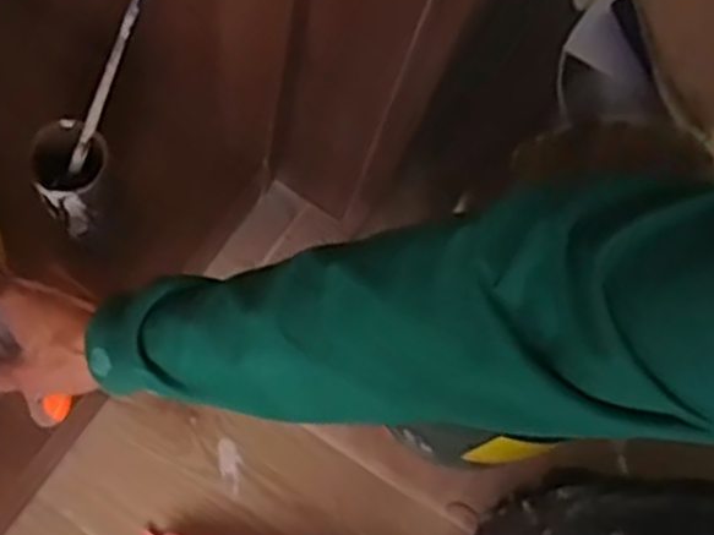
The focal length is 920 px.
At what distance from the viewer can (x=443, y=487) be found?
0.708 m

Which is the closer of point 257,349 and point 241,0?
point 257,349

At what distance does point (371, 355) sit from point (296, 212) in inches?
14.94

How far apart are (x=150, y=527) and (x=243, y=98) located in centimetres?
32.2

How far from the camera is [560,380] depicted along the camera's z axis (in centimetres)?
36.0

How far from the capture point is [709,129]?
23.73 inches

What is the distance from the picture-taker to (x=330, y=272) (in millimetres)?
414

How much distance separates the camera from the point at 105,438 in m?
0.684

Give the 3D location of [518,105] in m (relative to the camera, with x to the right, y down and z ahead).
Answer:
(0.142, -0.144, 0.894)

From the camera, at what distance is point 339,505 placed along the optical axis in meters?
0.694

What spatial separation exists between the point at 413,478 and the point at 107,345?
12.00 inches

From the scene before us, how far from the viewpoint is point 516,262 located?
1.171 feet

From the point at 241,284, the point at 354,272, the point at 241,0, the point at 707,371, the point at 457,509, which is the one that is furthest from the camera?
the point at 457,509

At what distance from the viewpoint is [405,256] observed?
0.397 metres

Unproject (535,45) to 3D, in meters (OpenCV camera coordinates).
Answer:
(0.150, -0.190, 0.862)

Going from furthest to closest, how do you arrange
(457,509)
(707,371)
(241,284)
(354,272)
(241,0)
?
(457,509)
(241,0)
(241,284)
(354,272)
(707,371)

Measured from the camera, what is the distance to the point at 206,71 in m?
0.640

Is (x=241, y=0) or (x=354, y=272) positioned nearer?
(x=354, y=272)

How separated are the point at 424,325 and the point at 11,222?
0.397m

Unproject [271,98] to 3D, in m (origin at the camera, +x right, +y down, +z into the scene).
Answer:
(-0.061, -0.115, 0.645)

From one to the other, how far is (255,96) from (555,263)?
353 mm

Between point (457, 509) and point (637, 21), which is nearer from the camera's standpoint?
point (637, 21)

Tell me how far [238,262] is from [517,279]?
42.4cm
